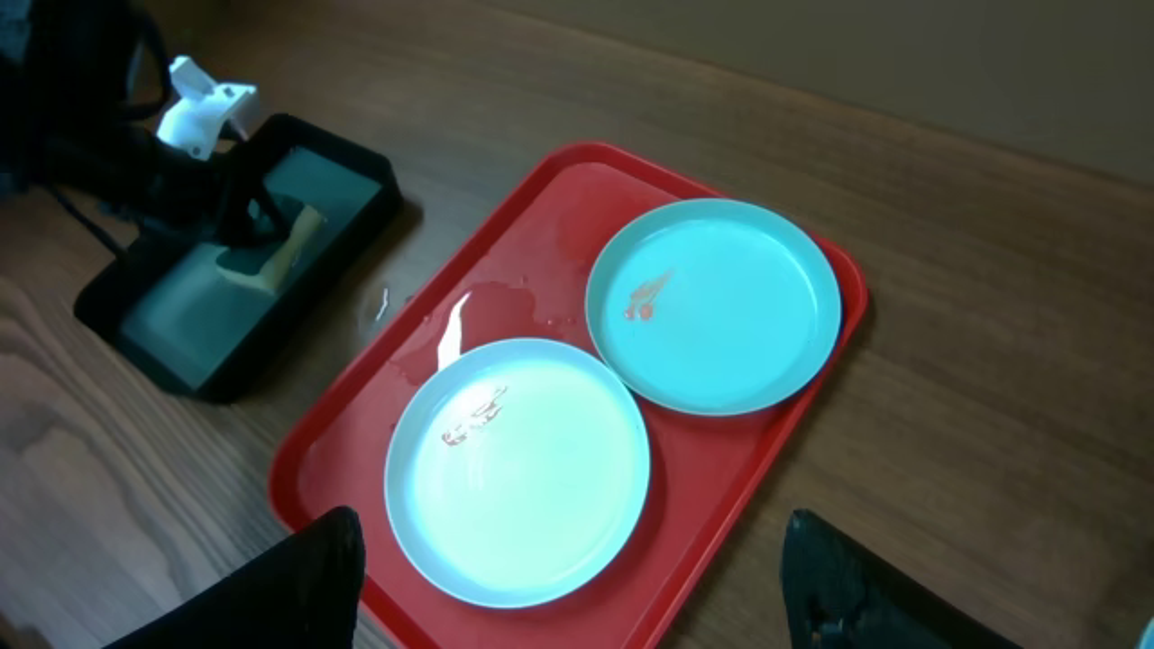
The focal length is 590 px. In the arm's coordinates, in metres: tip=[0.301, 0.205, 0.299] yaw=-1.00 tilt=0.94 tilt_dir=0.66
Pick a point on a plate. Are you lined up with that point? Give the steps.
Plate: at (711, 291)
Going straight down, the gripper lands at: (636, 614)
Gap right in the picture ≈ 0.070 m
Gap up in the picture ≈ 0.225 m
Picture right, in the arm's axes = (cos(yaw), sin(yaw)) = (cos(-1.00), sin(-1.00)) = (0.540, -0.841)
Picture up, in the arm's axes = (-sin(yaw), cos(yaw)) = (0.841, 0.540)
Move = gap right × picture right + gap up × picture up = 0.070 × (0.540, -0.841) + 0.225 × (0.841, 0.540) = (0.227, 0.063) m
New position = tip + move = (0.301, 0.205) + (0.227, 0.063) = (0.528, 0.268) m
Length of the move = √(0.227² + 0.063²) = 0.236 m
Lined up (within 0.02 m)? 0.236 ≥ 0.02, so no
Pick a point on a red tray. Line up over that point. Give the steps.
Red tray: at (523, 264)
Going straight down, the gripper lands at: (636, 614)
Gap right in the picture ≈ -0.082 m
Gap up in the picture ≈ 0.268 m
Picture right, in the arm's axes = (cos(yaw), sin(yaw)) = (cos(-1.00), sin(-1.00)) = (0.540, -0.841)
Picture up, in the arm's axes = (-sin(yaw), cos(yaw)) = (0.841, 0.540)
Move = gap right × picture right + gap up × picture up = -0.082 × (0.540, -0.841) + 0.268 × (0.841, 0.540) = (0.181, 0.214) m
New position = tip + move = (0.301, 0.205) + (0.181, 0.214) = (0.482, 0.419) m
Length of the move = √(0.181² + 0.214²) = 0.280 m
Lined up to begin with (within 0.02 m)? 0.280 ≥ 0.02, so no
